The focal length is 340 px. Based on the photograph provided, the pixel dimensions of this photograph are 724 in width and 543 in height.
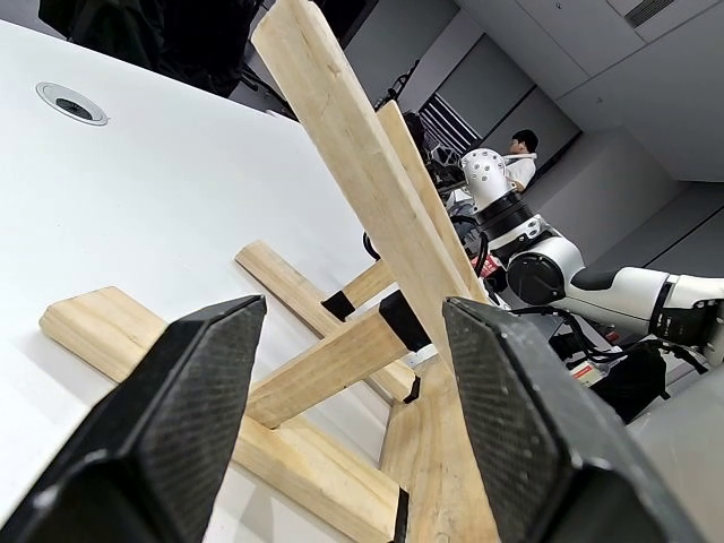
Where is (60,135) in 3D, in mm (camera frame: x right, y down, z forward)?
(-264, -135, 299)

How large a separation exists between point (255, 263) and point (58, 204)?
152mm

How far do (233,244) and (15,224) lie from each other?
0.174 m

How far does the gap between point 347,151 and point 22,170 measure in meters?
0.263

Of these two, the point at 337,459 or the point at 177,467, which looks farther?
the point at 337,459

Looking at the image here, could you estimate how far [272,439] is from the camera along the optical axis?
0.663ft

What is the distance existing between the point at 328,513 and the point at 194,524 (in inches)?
6.69

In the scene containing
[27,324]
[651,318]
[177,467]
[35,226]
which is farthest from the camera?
[651,318]

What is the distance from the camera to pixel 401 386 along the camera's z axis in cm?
34.3

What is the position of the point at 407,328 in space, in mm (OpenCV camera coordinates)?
(22, 19, 166)

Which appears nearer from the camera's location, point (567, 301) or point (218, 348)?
point (218, 348)

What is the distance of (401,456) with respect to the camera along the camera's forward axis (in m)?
0.275

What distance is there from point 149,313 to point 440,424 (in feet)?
0.738

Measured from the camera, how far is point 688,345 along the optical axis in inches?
12.77

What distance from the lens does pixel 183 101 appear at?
1.835 ft

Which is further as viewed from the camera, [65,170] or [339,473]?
[65,170]

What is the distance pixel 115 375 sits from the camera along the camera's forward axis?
0.184 metres

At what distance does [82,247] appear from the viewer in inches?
9.23

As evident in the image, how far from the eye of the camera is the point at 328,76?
0.422ft

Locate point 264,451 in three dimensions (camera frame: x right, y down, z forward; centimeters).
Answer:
(-5.6, 9.3, 19.6)

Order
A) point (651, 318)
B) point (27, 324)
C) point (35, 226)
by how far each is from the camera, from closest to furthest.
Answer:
point (27, 324) → point (35, 226) → point (651, 318)

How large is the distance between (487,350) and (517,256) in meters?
0.386

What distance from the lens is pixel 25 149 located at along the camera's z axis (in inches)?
10.17
